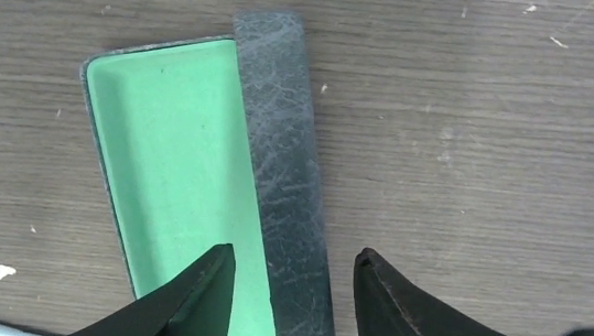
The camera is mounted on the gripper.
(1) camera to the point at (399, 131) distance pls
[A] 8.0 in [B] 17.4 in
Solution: A
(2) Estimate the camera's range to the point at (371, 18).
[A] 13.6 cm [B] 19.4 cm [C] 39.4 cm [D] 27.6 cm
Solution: B
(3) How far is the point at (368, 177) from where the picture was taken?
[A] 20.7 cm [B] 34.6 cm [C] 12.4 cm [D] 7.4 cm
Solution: A
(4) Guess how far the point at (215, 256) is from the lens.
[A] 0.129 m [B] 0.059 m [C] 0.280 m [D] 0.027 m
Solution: A
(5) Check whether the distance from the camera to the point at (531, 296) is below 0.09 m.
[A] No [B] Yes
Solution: A
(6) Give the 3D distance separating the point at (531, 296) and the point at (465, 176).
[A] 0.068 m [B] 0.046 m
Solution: A
